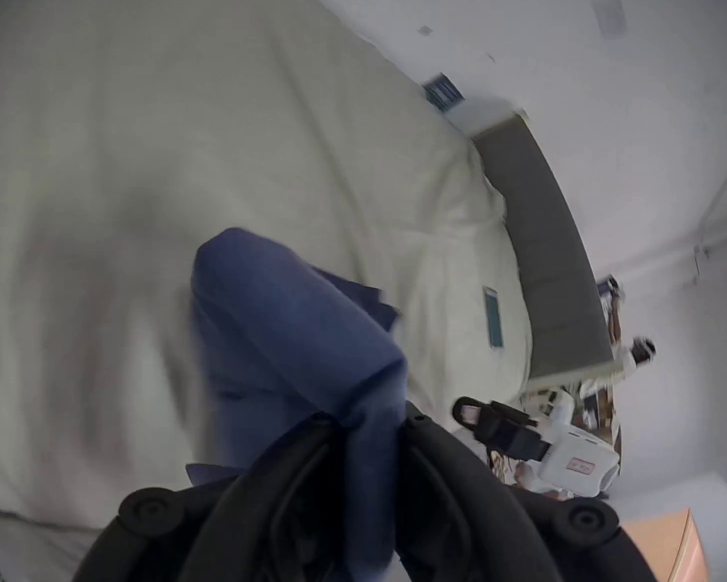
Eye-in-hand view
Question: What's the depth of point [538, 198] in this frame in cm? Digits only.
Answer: 91.2

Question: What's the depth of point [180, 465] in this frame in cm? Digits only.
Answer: 16.8

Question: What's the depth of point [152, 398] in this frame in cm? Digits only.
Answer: 16.9

